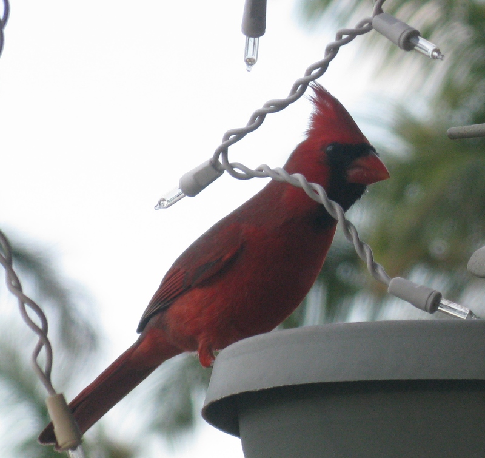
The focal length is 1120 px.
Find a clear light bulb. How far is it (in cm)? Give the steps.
Location: (456, 310)
Edges: (439, 304), (479, 318)
Size in pixels = sqrt((479 - 439)**2 + (318 - 304)**2) = 42 px
Actual size ~ 1.7 cm
Depth = focal length * actual size / size in pixels = 1120 * 1.7 / 42 = 45.3 cm
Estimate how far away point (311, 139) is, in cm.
65.8
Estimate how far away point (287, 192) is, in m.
0.647
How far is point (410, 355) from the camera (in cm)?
43.2
